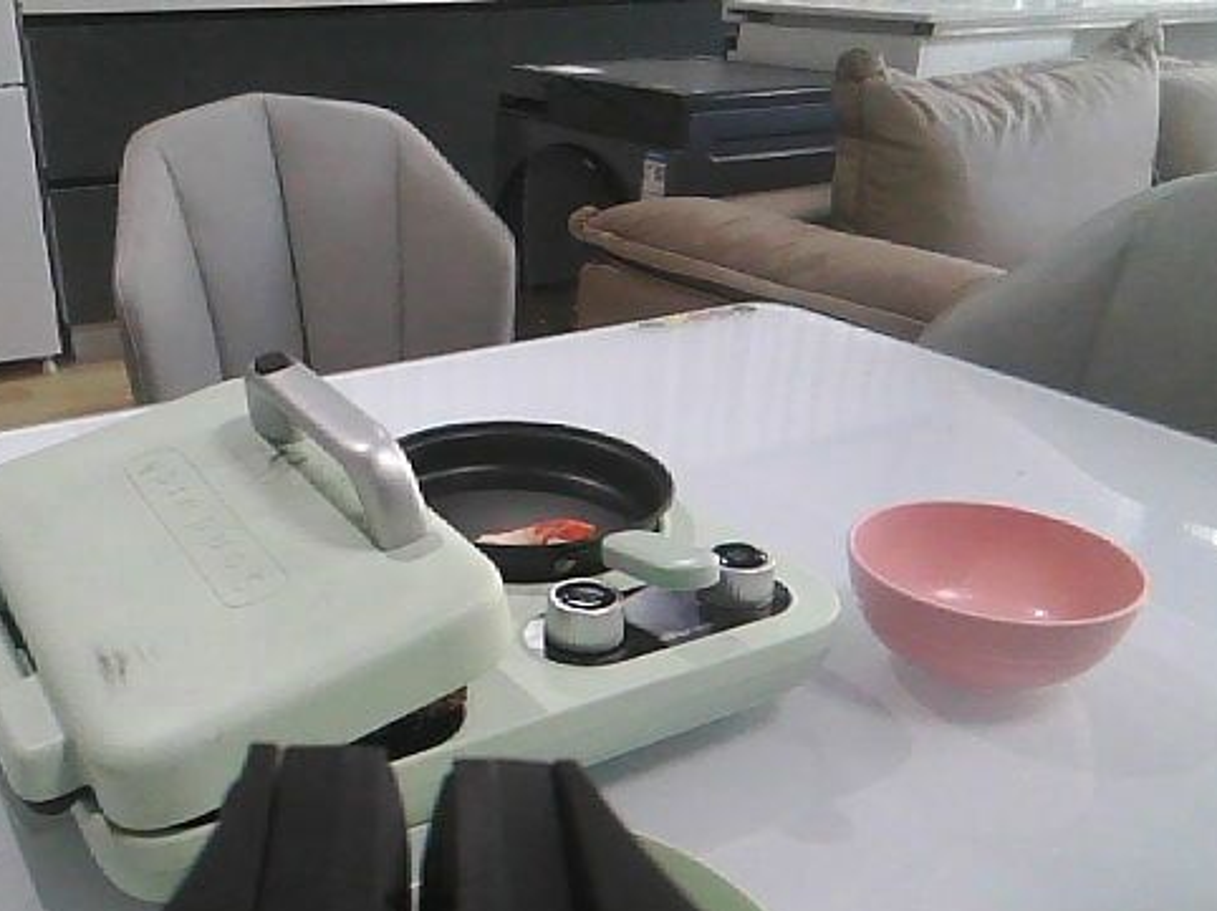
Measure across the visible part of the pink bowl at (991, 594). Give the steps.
Actual span ≈ 12.7 cm
Opposite edges: (857, 595), (1145, 595)
Span in the image = 1145 - 857 = 288 px
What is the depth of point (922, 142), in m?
1.83
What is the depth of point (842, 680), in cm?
61.7
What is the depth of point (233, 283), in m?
1.44
